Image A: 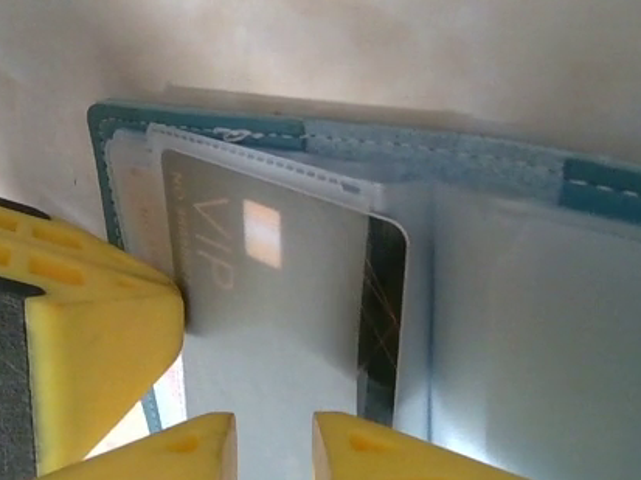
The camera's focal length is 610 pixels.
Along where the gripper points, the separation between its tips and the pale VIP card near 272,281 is 0.023m.
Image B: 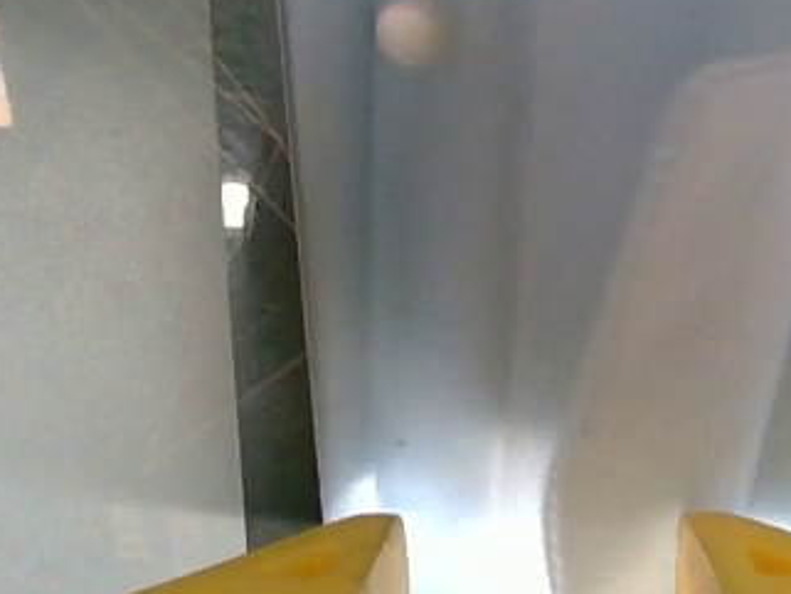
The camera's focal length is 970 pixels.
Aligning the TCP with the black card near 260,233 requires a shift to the left.
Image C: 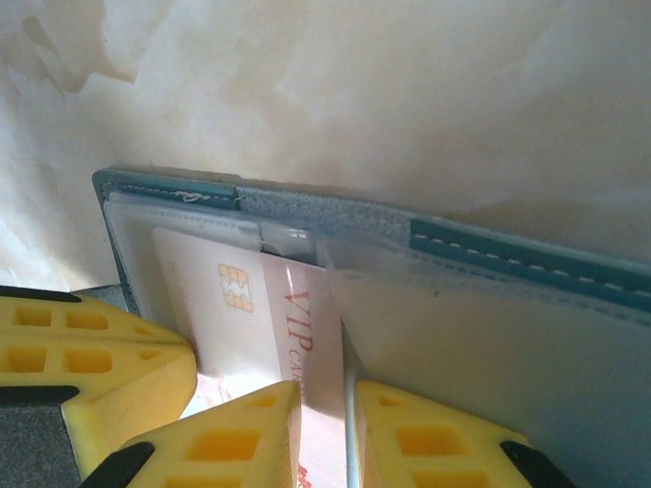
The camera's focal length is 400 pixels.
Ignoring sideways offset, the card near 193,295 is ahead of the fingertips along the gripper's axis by 0.021m.
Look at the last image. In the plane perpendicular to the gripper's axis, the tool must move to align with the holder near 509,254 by 0.028m right and 0.044m up.
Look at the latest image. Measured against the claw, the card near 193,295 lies left.
